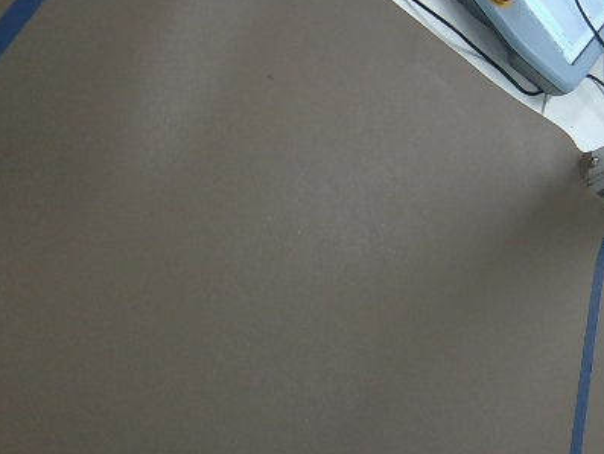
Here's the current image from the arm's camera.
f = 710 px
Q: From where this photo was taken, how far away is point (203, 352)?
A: 33.3 cm.
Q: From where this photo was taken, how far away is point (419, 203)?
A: 43.1 cm.
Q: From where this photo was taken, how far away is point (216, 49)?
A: 38.8 cm.
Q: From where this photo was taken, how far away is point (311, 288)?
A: 37.3 cm.
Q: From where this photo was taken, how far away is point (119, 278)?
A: 32.3 cm.
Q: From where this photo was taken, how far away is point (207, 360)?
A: 33.2 cm.
